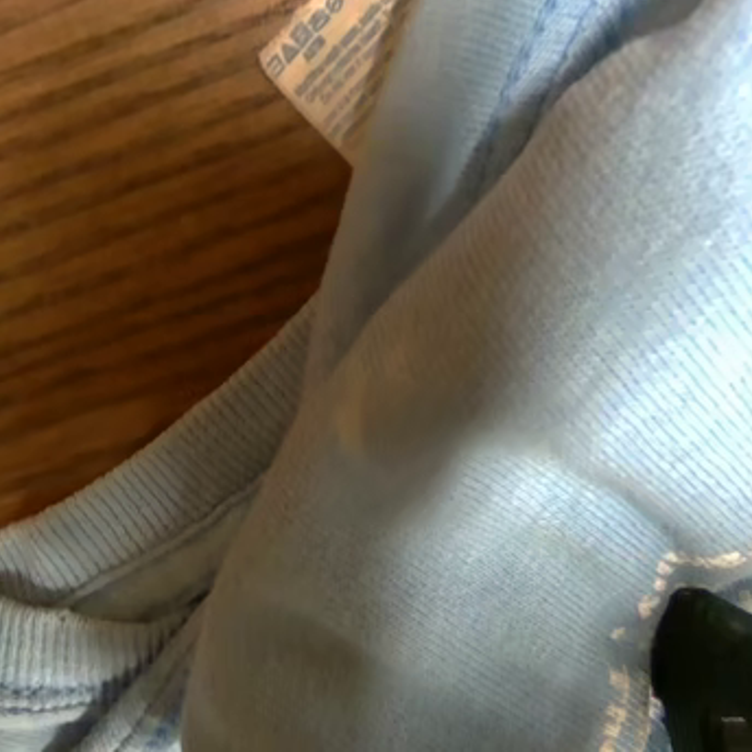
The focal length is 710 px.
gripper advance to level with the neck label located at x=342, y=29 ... 2cm
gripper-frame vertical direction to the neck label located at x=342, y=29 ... up
